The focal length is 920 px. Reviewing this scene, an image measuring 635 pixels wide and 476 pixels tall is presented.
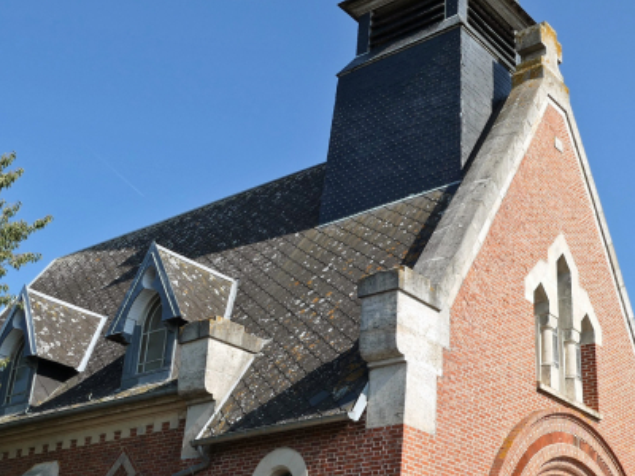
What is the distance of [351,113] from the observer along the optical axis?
18340mm

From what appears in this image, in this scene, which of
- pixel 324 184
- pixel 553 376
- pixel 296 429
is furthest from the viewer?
pixel 324 184

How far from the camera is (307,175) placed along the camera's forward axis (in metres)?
20.1

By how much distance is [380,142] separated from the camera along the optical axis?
17.3 meters

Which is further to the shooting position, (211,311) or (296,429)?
(211,311)

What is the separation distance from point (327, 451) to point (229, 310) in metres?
4.66

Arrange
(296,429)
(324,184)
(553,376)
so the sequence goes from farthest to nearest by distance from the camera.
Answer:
(324,184) → (553,376) → (296,429)

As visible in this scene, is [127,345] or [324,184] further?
[324,184]

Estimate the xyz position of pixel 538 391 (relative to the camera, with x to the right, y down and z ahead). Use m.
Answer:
(3.22, 2.22, 13.39)

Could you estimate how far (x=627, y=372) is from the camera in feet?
53.2

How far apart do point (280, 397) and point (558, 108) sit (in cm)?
804

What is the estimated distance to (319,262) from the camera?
15.3 meters

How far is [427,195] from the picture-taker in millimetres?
15554

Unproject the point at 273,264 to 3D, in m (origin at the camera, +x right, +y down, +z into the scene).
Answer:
(-0.76, 0.45, 16.23)

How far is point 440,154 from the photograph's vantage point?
16034 mm

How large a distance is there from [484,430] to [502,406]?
60 cm

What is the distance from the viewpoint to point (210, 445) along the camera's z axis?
40.3 ft

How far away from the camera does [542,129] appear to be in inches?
627

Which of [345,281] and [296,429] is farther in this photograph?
[345,281]

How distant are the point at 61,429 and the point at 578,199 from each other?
9.71 meters

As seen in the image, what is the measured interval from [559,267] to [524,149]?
2081 millimetres

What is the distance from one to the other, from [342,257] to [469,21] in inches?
238

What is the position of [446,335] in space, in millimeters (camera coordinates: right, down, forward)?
(1651, 1239, 11737)
